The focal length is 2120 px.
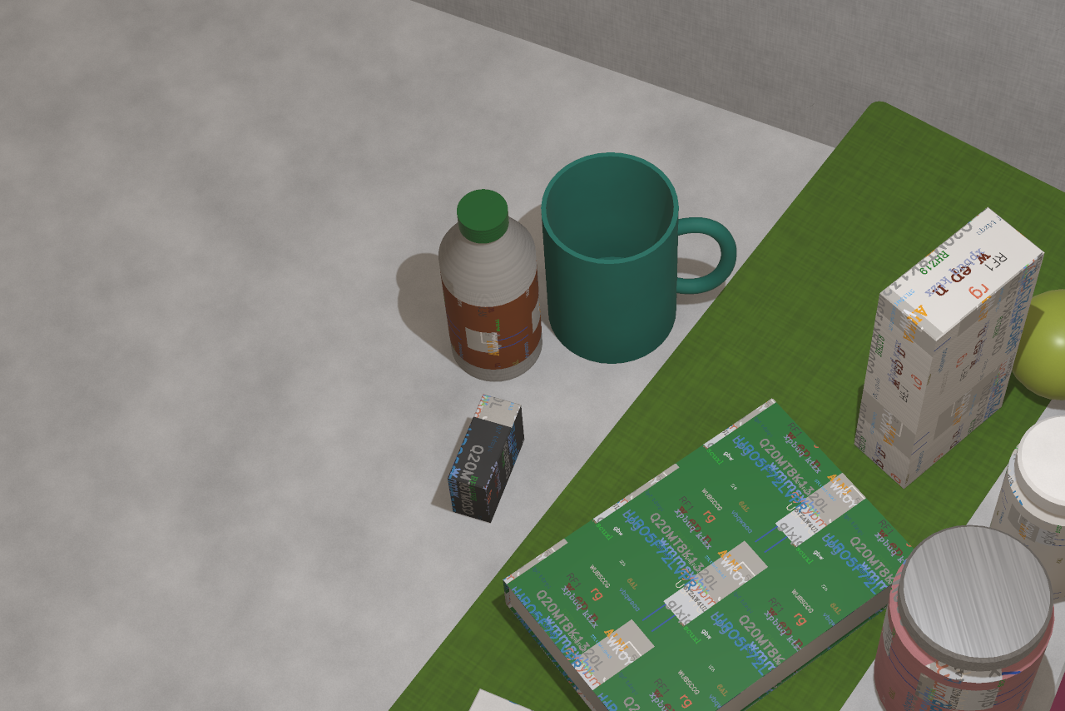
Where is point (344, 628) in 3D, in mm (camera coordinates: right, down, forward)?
(-112, 162, 1258)

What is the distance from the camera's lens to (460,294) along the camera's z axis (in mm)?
1268

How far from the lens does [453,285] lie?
49.86 inches

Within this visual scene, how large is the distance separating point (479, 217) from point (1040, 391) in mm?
361

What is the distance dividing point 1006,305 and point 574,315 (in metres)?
0.27

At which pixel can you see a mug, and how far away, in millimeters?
(615, 226), 1357 millimeters

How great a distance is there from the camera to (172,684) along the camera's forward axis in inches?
48.95

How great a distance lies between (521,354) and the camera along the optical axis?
1.33 m

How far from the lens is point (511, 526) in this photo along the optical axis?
1289mm

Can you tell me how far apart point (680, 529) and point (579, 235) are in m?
0.22

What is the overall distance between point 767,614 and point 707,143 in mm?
368

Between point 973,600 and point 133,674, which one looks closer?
point 973,600

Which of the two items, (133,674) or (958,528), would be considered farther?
(133,674)

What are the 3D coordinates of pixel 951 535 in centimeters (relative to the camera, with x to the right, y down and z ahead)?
(22.6, 9.7, 114.1)

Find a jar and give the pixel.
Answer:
(964, 624)

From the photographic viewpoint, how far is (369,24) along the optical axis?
1507 millimetres

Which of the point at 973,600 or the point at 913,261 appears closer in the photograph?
the point at 973,600

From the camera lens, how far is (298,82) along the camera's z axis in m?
1.48

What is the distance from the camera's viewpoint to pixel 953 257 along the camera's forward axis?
117.5 cm
